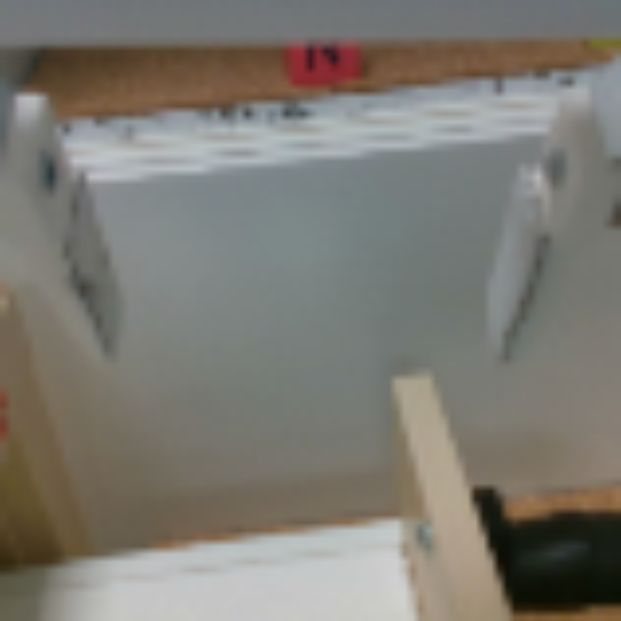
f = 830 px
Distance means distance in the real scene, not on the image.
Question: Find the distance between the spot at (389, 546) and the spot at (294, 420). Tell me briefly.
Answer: 10.9 cm

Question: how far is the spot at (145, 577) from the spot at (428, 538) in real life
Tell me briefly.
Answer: Best guess: 14.7 cm.

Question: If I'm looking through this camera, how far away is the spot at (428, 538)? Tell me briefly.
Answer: I'd say 29.2 cm.

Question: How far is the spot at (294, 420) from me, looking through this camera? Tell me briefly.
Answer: 46.0 cm or so.

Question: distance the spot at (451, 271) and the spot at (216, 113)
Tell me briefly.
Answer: Estimated: 14.1 cm.

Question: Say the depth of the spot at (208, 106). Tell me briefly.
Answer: That's 40.3 cm.

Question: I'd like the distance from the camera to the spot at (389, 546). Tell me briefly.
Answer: 36.9 cm from the camera.

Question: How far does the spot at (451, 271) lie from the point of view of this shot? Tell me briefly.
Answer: Close to 41.7 cm.

